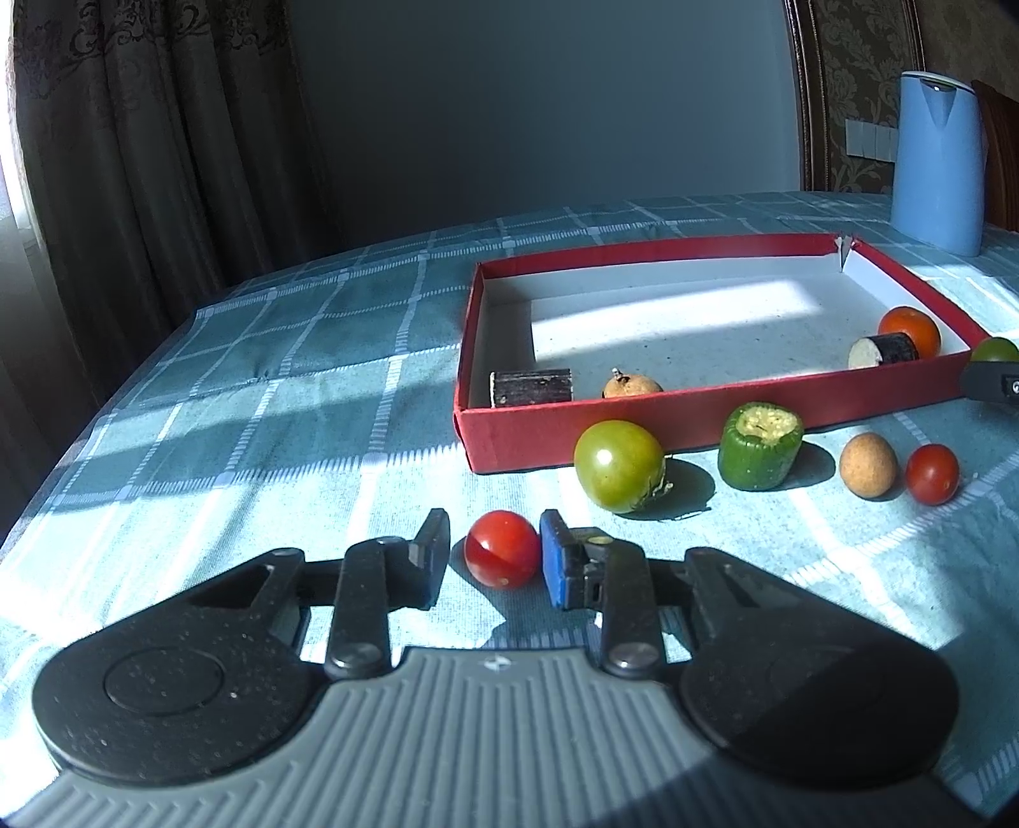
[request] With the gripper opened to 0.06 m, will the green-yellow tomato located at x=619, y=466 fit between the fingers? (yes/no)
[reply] Yes
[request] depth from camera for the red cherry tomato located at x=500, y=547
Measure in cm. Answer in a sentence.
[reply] From where the picture was taken, the red cherry tomato located at x=500, y=547 is about 13.6 cm away.
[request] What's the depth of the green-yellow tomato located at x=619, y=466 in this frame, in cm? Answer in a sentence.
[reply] In this image, the depth of the green-yellow tomato located at x=619, y=466 is roughly 15.6 cm.
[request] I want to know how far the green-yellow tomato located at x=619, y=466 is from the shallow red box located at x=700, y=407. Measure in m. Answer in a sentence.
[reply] distance from the green-yellow tomato located at x=619, y=466 to the shallow red box located at x=700, y=407 is roughly 0.047 m
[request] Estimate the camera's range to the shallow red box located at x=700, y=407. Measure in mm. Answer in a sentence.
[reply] The range from the camera to the shallow red box located at x=700, y=407 is 175 mm.
